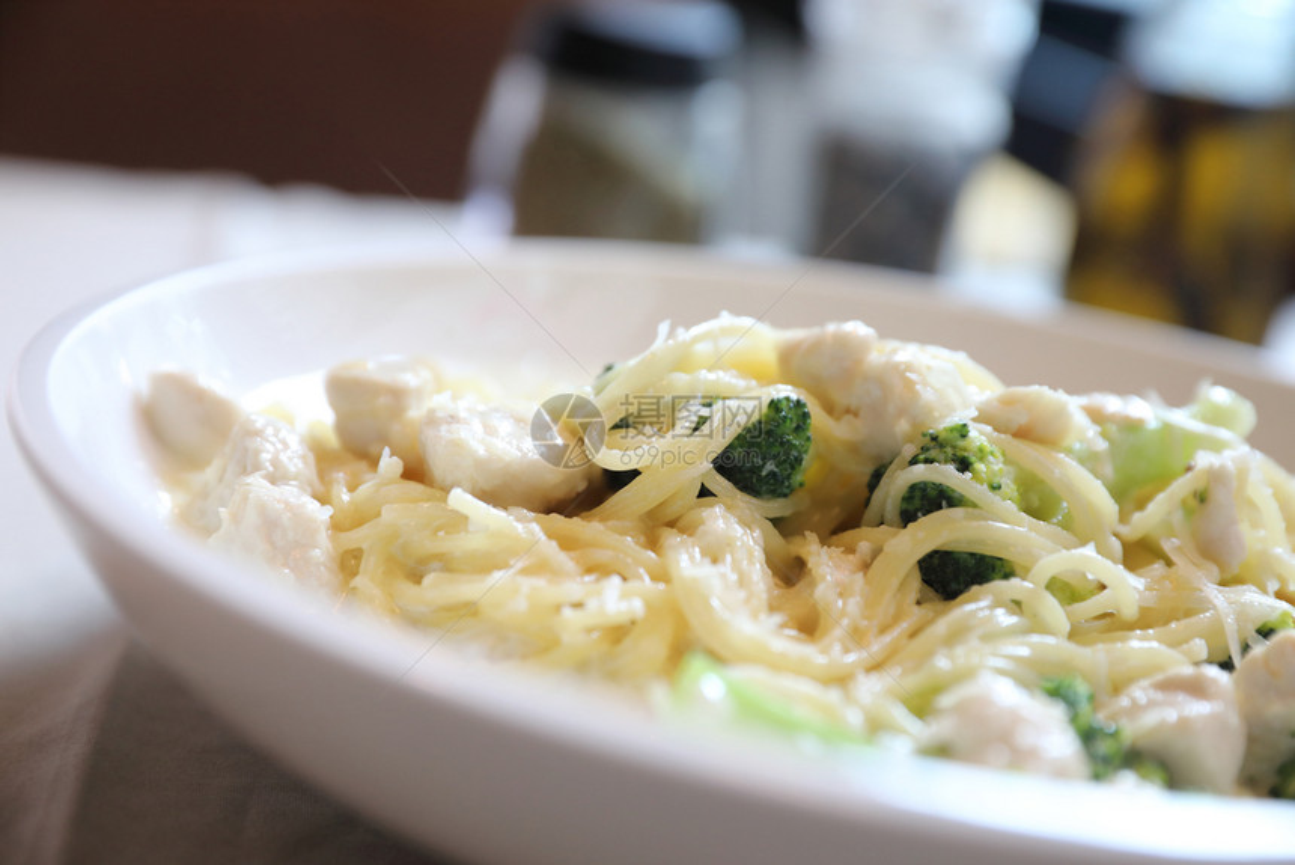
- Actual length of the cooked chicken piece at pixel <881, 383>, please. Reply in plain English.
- Estimated 0.038 m.
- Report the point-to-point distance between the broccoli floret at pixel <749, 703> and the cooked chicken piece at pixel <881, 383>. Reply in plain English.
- Looks like 0.096 m.
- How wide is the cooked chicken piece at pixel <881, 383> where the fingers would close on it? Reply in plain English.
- About 0.023 m.
